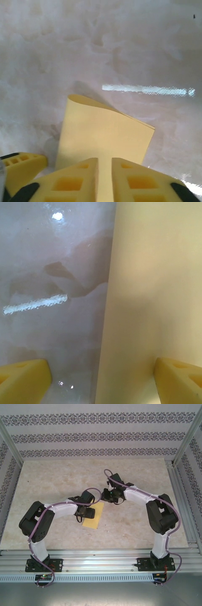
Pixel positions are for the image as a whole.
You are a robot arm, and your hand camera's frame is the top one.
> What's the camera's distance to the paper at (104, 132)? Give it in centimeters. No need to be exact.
The paper at (104, 132) sits about 15 cm away.
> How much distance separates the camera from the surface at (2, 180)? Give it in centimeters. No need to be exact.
The camera is 11 cm from the surface at (2, 180).
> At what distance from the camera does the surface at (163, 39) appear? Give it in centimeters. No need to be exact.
The camera is 12 cm from the surface at (163, 39).
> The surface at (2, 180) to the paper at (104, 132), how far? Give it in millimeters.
My estimate is 85 mm.
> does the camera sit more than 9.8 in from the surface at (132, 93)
Nope.
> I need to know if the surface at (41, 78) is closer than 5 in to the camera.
Nope.
